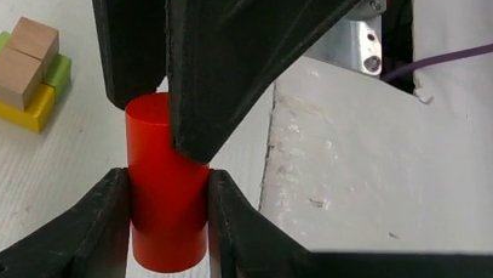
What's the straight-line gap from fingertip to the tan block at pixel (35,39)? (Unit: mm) 186
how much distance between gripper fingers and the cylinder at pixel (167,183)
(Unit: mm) 15
